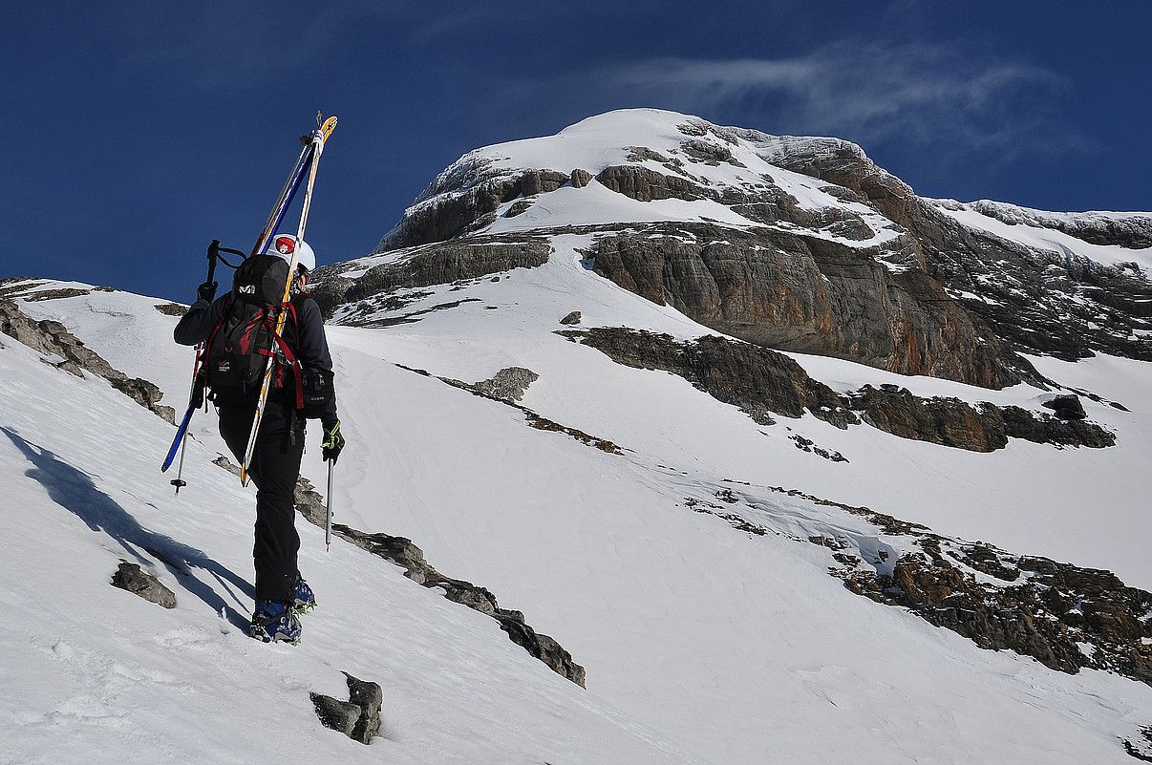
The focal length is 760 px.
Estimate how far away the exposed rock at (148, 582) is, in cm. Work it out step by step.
Endpoints: (112, 575), (177, 603)
Actual size ≈ 36.0 cm
Size in pixels = √((177 - 112)² + (603 - 575)²) = 71 px
Distance = focal length × actual size / size in pixels = 760 × 36.0 / 71 = 385.4 cm
